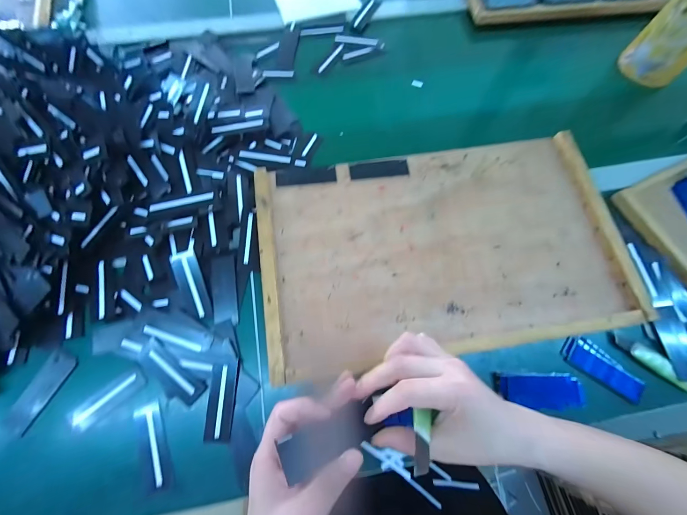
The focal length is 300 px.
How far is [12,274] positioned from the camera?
35.3 cm

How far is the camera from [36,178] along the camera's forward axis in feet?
1.23

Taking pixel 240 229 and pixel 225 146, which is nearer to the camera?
pixel 240 229

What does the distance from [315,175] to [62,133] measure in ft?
1.07

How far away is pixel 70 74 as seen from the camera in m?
0.41

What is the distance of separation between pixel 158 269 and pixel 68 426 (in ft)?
0.67

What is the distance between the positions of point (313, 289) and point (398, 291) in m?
0.12

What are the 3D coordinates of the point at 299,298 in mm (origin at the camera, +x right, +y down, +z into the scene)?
(-58, 55, 394)

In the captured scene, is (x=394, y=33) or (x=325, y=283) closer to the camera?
(x=325, y=283)

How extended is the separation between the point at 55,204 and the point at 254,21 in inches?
18.93

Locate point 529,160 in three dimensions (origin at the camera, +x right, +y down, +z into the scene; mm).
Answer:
(294, -154, 469)

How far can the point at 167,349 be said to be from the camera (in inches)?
14.44

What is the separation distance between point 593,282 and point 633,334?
7.9 centimetres

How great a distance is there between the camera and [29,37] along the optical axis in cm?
40.8

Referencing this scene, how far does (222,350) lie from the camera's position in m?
0.36

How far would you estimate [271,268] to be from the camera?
15.48 inches

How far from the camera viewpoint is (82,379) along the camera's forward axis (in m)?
0.36

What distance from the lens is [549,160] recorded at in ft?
1.53

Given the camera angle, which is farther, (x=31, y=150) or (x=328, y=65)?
(x=328, y=65)

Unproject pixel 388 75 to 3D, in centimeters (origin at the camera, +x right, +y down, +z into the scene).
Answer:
(8.3, -33.9, 54.9)

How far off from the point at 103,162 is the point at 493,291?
0.54m
